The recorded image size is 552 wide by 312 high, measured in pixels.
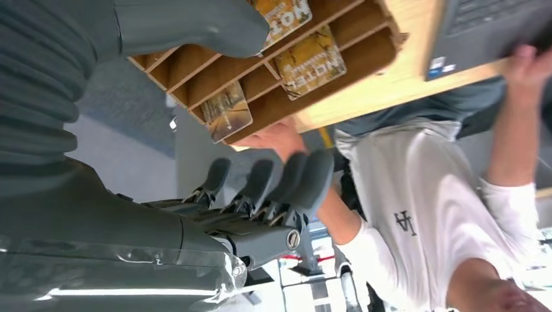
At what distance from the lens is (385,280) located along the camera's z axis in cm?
67.2

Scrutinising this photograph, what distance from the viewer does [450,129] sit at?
79.7 cm

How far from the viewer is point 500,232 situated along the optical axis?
2.111 ft

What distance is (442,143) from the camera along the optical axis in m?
0.758

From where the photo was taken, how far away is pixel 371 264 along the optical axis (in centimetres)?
67.3
